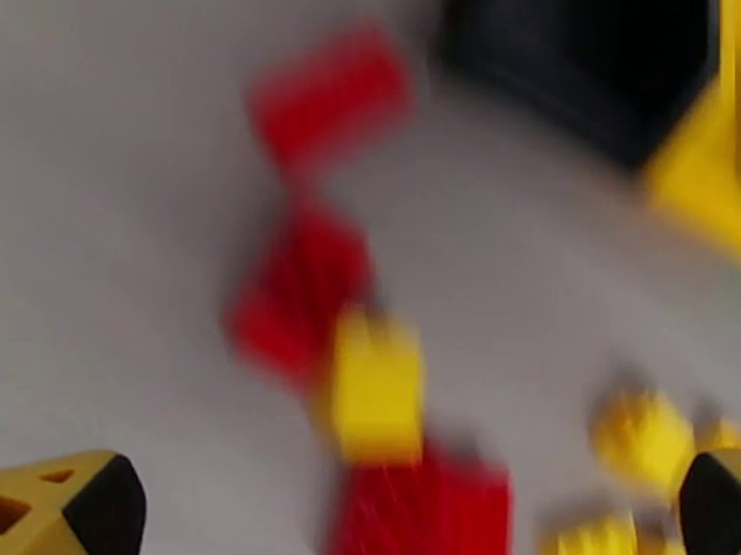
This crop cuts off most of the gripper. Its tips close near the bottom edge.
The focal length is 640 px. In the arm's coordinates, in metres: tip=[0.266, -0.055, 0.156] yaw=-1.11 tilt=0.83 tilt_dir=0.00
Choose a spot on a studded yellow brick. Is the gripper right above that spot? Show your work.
Studded yellow brick: at (369, 396)
Spot straight below the gripper: (214, 417)
Error right in the image ≈ 0.049 m
Error up in the image ≈ 0.010 m
Image right, in the arm's axes = (cos(yaw), sin(yaw)) = (cos(-1.11), sin(-1.11)) = (0.445, -0.896)
Image up, in the arm's axes = (-sin(yaw), cos(yaw)) = (0.896, 0.445)
Move = error right × image right + error up × image up = 0.049 × (0.445, -0.896) + 0.010 × (0.896, 0.445) = (0.031, -0.039) m
New position = tip + move = (0.266, -0.055) + (0.031, -0.039) = (0.297, -0.094) m
Length of the move = √(0.031² + (-0.039)²) = 0.050 m
Lined up (within 0.02 m)? 0.050 ≥ 0.02, so no
